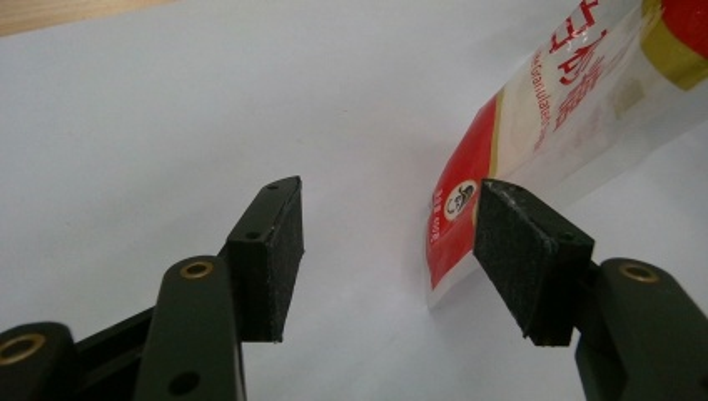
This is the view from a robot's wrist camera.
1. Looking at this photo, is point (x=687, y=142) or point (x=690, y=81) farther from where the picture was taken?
point (x=687, y=142)
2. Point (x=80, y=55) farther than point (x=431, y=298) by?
approximately 5.1 cm
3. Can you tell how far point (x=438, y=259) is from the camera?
approximately 17.1 cm
